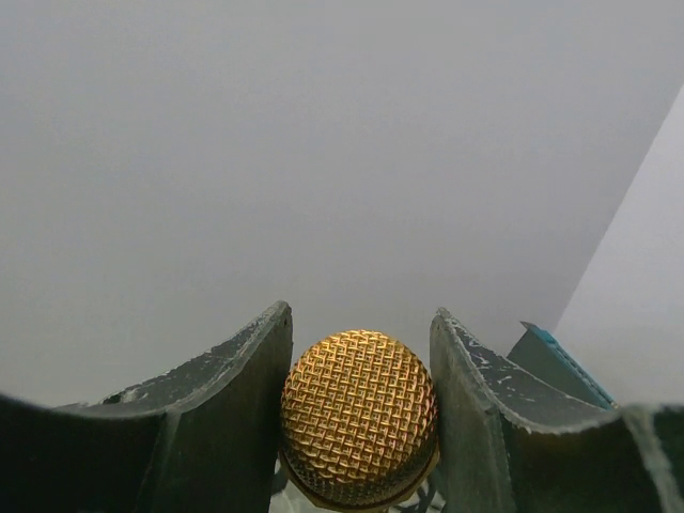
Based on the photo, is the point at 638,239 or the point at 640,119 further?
the point at 638,239

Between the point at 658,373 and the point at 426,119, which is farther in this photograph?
the point at 658,373

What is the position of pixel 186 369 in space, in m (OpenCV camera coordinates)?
(-0.030, 0.022, 0.094)

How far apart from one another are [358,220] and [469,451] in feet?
1.83

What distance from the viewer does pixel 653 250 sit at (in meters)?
0.70

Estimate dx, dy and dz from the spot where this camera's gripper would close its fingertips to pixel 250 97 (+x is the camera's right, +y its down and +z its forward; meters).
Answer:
(-0.105, -0.190, 0.361)

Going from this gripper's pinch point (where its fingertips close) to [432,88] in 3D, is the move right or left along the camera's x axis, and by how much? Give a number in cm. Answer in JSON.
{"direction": "right", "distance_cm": 10.4}

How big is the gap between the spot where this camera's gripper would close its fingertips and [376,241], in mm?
520

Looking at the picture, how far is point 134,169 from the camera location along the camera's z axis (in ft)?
1.70

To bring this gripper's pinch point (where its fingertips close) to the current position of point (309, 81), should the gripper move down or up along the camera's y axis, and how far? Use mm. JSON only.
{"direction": "up", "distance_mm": 212}

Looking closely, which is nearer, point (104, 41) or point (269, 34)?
point (104, 41)

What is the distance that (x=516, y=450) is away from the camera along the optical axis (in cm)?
5.5

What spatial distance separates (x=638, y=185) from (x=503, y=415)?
2.677 ft

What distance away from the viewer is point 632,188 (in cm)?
73.0

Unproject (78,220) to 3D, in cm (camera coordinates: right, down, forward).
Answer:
(-28.7, -3.9, 53.0)

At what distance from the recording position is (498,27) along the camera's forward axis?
54.2cm

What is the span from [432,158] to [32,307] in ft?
1.71

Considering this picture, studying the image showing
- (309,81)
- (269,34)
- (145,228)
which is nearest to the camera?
(269,34)

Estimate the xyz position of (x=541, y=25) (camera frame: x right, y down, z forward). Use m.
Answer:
(0.250, -0.290, 0.554)

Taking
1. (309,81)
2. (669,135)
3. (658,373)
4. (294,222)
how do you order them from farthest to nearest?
1. (658,373)
2. (669,135)
3. (294,222)
4. (309,81)

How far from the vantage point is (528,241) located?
76.1 centimetres

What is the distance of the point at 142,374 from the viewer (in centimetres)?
67.9

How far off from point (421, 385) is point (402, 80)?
1.612 feet

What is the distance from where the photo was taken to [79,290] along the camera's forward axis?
576mm

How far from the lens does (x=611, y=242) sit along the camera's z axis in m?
0.78

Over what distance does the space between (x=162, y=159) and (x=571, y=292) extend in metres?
0.76

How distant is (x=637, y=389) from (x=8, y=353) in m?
0.93
